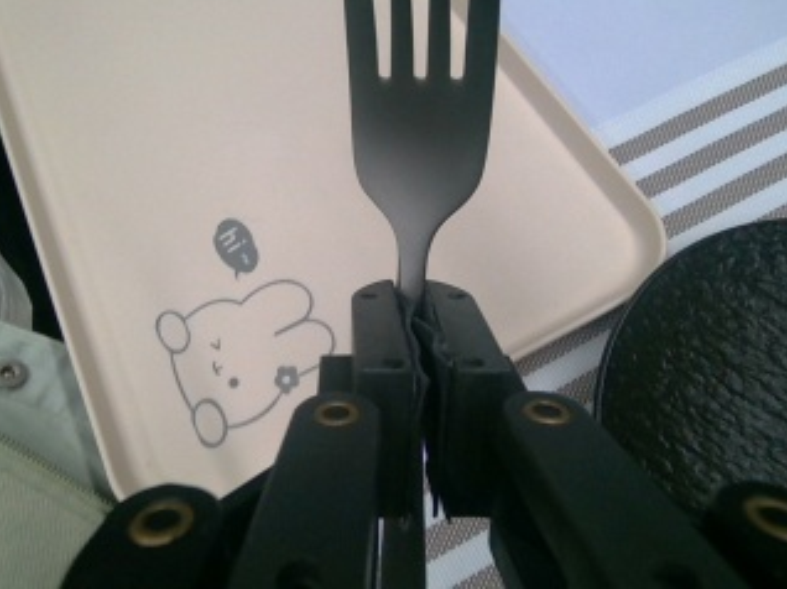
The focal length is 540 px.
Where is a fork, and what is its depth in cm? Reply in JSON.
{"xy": [421, 117], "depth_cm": 9.9}
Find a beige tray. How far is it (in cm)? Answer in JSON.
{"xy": [209, 226], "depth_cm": 27.1}
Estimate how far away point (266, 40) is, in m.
0.316
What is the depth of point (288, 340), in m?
0.247
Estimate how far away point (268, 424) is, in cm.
23.3
